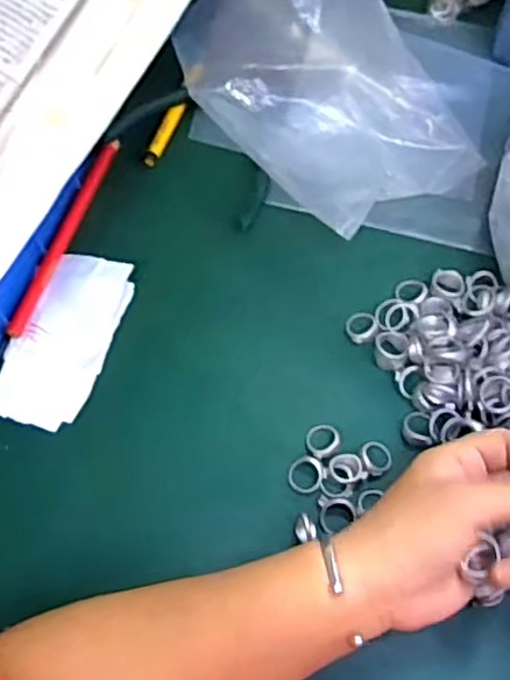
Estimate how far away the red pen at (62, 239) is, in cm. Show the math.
Opposite edges: (113, 141), (10, 339)
True span across the line of sight ≈ 14.5 cm
Span in pixels = √((113 − 10)² + (339 − 141)²) = 223 px
Focal length ≈ 700 px
Depth = focal length × true span ÷ span in pixels = 700 × 14.5 ÷ 223 = 45.5 cm
